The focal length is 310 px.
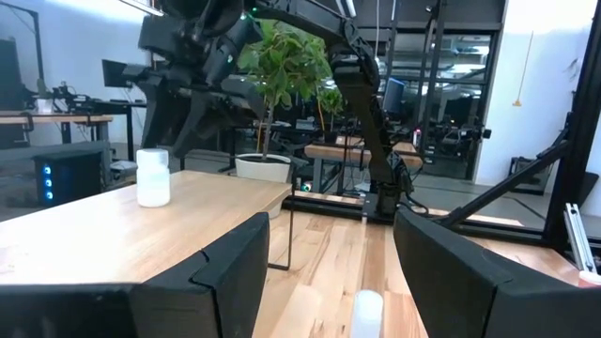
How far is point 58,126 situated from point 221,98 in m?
4.15

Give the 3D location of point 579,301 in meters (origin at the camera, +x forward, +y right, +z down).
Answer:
(0.041, 0.037, 0.018)

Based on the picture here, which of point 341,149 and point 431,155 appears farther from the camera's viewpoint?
point 431,155

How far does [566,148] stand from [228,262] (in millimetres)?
800

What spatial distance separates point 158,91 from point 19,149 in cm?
372.4

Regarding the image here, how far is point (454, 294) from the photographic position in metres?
0.07

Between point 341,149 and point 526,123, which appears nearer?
point 341,149

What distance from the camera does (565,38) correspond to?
3.34 m

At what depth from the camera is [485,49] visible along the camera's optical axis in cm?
362.6

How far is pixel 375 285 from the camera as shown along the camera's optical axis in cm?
47.6

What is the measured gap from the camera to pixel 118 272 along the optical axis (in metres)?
0.21

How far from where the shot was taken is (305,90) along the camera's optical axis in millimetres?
698

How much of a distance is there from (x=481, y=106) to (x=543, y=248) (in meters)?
3.62

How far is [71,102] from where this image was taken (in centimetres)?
336.9

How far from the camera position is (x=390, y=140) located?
68.1 centimetres

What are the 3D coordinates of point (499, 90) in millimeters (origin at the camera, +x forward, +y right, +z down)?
(3595, 2332, -974)

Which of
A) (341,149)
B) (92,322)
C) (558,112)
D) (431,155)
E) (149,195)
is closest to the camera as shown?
(92,322)
